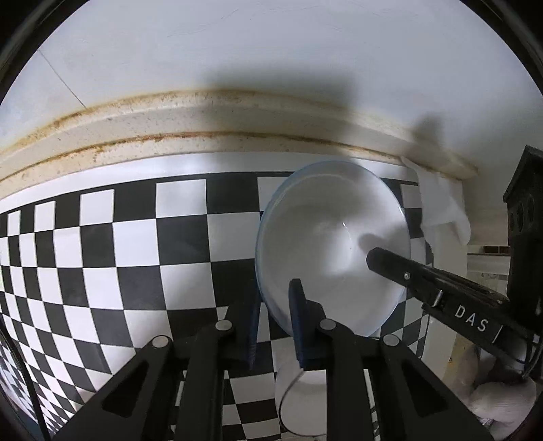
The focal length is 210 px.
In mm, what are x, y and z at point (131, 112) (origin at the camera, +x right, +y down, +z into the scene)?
(-118, -98, 124)

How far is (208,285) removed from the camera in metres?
0.159

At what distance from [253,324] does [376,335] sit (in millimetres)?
200

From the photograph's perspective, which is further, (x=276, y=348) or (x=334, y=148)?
(x=334, y=148)

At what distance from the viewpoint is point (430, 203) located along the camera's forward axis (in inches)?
8.33

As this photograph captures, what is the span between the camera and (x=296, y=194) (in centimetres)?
13.9

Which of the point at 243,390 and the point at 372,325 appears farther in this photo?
the point at 243,390

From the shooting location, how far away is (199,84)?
123 millimetres

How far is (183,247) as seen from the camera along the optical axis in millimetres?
155

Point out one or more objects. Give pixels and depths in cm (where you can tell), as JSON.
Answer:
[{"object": "black-and-white checkered cloth", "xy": [118, 254], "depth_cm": 14.0}, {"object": "stained cream backsplash ledge", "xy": [203, 118]}]

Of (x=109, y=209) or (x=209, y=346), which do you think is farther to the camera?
(x=109, y=209)

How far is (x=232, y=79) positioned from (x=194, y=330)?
8.08 inches

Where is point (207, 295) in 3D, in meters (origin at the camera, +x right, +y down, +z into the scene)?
(-0.053, 0.054, 0.158)

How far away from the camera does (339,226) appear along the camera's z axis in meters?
0.160

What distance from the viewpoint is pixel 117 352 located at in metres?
0.132

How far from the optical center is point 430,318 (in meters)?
0.228

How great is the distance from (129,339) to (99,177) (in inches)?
5.91

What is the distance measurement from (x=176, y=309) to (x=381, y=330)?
8.84 inches
